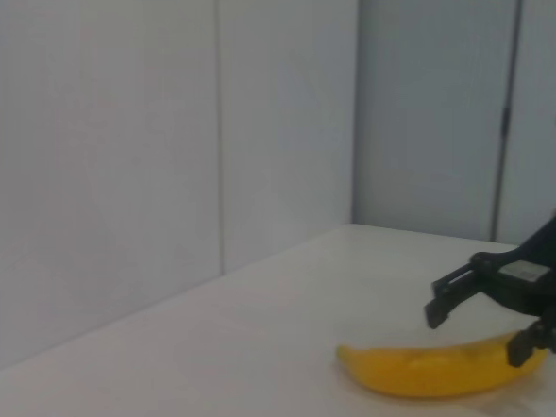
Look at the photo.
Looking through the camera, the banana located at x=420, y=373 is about four hundred fifty-four millimetres away.
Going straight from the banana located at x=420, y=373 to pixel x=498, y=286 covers ninety-one millimetres.
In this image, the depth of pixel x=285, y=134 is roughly eight hundred twenty-four millimetres.
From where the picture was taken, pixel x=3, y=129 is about four hundred seventy millimetres away.
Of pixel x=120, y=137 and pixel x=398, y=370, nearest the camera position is pixel x=398, y=370.
